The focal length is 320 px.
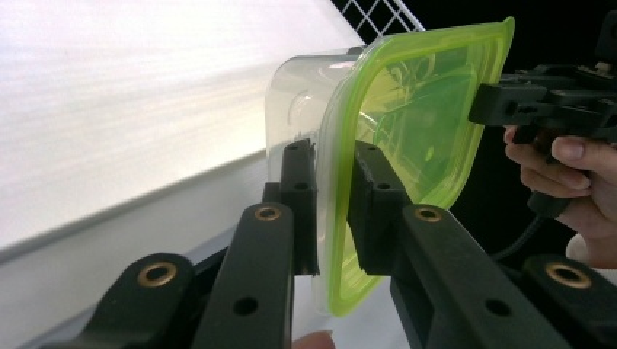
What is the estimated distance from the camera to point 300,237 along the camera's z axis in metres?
0.09

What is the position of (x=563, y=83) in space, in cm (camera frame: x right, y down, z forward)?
(17.5, -6.3, 21.5)

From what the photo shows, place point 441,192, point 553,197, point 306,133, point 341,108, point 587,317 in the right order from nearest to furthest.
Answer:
point 587,317 < point 341,108 < point 306,133 < point 441,192 < point 553,197

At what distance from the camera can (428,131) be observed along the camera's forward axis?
193mm

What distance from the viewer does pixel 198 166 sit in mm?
366

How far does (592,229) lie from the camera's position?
25.7 centimetres

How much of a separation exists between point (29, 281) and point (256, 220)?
0.963 feet

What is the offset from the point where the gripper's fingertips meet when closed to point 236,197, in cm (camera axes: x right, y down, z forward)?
(-9.2, 3.2, 27.7)

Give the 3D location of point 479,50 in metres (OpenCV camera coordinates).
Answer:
(0.091, -0.067, 0.168)

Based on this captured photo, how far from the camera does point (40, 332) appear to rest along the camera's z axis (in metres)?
0.24

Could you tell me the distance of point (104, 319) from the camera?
0.05m

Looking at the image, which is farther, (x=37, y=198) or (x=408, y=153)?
(x=37, y=198)

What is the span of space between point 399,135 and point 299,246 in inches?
4.69

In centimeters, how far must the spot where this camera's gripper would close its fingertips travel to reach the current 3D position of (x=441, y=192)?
13.1

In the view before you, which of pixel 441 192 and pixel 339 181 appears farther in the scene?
pixel 441 192

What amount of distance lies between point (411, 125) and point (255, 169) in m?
0.27

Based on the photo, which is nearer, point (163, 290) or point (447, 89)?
point (163, 290)

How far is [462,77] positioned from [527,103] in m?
0.05

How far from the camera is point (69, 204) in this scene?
0.958 ft

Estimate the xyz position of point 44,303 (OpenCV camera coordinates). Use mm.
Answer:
(-214, 104, 254)

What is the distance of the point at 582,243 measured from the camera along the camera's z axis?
277mm

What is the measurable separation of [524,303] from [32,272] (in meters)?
0.34

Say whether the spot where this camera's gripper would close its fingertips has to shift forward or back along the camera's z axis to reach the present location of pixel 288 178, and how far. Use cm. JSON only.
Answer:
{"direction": "back", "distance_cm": 2.0}

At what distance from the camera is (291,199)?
82 millimetres

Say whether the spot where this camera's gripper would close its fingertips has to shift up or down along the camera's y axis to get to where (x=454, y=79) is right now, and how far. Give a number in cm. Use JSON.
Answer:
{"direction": "up", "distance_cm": 5.0}

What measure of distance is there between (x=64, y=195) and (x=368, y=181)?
320 millimetres

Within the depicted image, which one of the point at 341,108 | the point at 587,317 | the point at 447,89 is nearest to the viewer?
the point at 587,317
